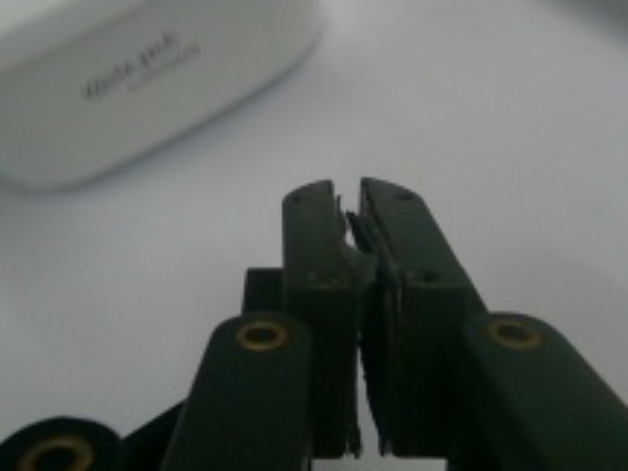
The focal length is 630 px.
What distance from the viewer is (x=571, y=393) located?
0.203 ft

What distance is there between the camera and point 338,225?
98mm

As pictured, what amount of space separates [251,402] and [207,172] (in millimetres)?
120

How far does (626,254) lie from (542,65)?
0.185 feet

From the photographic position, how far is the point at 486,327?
0.240 ft

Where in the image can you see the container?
[71, 10]

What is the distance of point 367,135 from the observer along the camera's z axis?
0.171m

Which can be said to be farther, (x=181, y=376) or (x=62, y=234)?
(x=62, y=234)

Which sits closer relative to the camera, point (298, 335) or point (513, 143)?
point (298, 335)

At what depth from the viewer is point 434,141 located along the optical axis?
0.167 meters

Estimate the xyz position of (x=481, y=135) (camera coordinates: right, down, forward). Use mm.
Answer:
(43, -26, 165)

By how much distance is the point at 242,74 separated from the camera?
175 millimetres

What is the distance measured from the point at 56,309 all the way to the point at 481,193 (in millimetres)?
114

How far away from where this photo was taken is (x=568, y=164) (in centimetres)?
15.8

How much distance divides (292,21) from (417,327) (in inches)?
4.68

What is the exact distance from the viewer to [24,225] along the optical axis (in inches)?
6.98

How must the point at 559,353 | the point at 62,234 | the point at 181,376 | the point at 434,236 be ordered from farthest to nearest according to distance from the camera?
the point at 62,234
the point at 181,376
the point at 434,236
the point at 559,353

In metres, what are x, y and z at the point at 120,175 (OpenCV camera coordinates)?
(-0.056, -0.017, 0.179)
